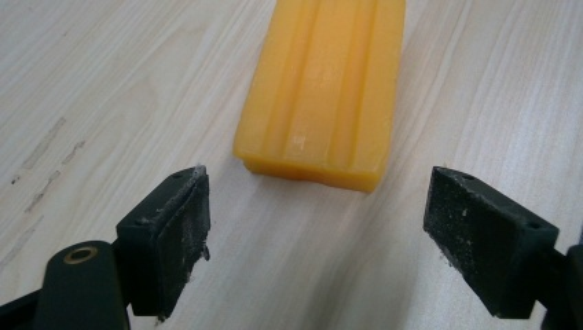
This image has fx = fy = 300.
Q1. Is the worktop seen at 103,83 more in the foreground than the orange block seen at 323,88? (yes/no)
A1. no

Q2. Is the spot at 257,55 more in the foreground than the spot at 567,153? (yes/no)
A2. no

Q3. Is the spot at 180,224 more in the foreground than the spot at 400,241? (yes/no)
A3. yes

